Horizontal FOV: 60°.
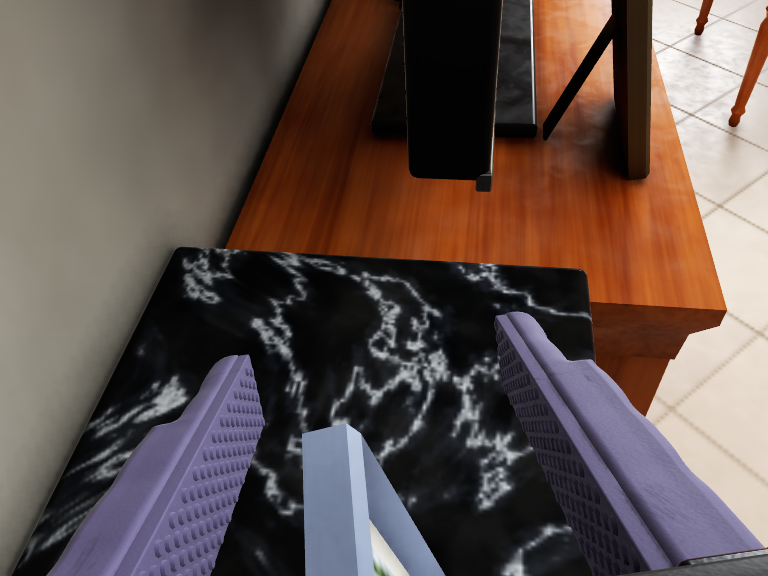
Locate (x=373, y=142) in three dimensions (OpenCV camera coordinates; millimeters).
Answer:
(-12, -159, 726)

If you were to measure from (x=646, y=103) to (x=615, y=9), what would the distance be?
118 mm

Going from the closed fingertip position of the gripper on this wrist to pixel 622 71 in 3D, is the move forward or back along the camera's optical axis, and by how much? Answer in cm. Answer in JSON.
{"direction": "forward", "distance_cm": 42.0}

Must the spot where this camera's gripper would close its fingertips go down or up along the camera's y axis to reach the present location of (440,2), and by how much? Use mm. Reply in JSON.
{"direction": "up", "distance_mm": 193}

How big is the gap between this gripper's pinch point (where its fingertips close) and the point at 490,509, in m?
0.204

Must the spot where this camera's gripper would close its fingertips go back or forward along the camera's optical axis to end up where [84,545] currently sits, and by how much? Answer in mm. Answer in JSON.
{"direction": "back", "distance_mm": 91}

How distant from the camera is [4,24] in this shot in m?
0.339

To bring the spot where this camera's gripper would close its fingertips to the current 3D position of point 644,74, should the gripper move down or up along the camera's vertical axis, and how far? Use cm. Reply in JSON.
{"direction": "up", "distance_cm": 21.1}

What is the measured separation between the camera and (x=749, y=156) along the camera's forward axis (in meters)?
2.027

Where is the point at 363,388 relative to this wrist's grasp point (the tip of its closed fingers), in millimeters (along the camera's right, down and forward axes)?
(-11, 40, 228)

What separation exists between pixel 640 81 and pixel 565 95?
110 mm

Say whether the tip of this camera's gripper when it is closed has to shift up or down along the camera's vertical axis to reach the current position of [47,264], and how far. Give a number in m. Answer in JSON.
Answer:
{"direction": "up", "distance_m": 0.039}

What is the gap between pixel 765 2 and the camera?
2703mm

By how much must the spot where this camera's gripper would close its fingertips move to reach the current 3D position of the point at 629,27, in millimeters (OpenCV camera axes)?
(204, -240, 340)

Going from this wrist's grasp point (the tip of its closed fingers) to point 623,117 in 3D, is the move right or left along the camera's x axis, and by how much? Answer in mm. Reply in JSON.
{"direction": "right", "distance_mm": 240}

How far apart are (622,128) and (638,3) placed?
6.61 inches

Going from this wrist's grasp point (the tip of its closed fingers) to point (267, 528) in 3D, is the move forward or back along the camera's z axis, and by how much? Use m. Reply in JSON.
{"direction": "forward", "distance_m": 0.167}

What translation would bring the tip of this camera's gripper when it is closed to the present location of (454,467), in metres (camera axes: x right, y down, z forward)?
(0.044, 0.081, 0.186)

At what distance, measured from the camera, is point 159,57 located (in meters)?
0.501

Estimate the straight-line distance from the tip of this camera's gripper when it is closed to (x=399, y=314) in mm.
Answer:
270
